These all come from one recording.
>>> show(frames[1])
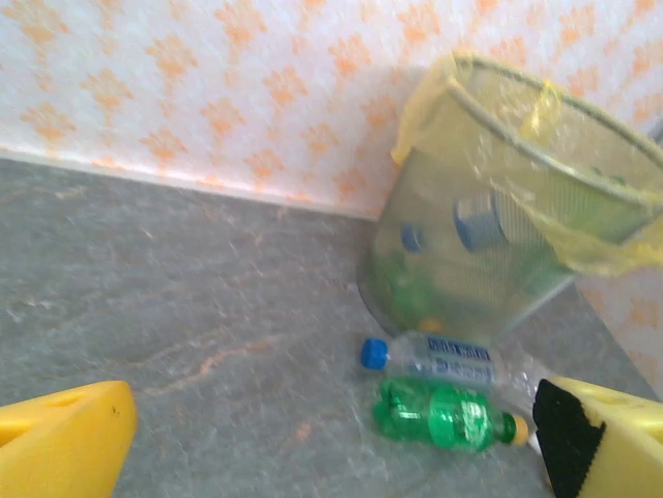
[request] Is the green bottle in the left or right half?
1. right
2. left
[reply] 1
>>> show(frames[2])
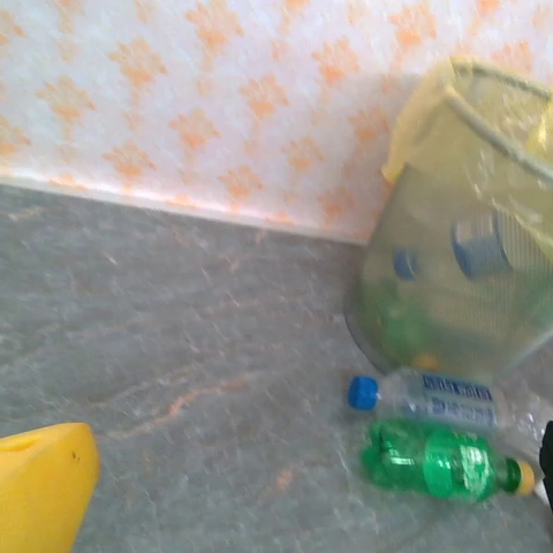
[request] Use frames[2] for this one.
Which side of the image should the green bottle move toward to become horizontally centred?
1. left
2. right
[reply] 1
